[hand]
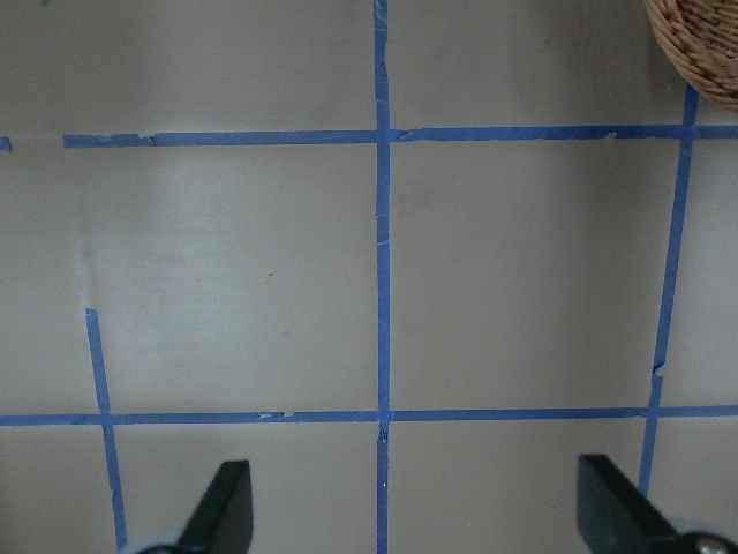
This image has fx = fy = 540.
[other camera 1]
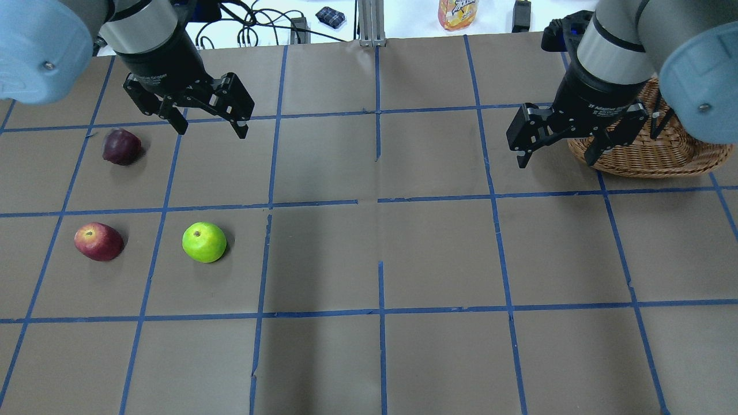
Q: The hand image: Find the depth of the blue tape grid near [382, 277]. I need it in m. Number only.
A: 0.440
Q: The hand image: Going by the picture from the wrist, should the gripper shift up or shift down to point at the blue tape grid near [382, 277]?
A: up
